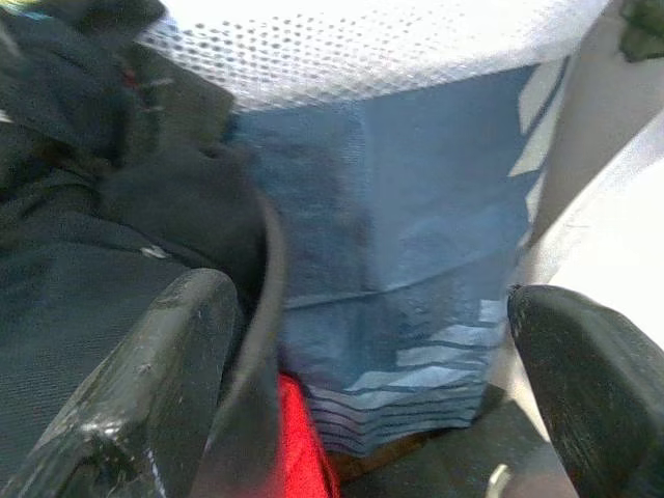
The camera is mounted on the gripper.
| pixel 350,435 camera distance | 638 millimetres. |
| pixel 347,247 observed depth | 387 millimetres. |
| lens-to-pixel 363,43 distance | 278 millimetres. |
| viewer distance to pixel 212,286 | 89 millimetres. |
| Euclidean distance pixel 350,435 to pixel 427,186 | 420 millimetres. |
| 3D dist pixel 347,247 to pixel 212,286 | 301 millimetres. |
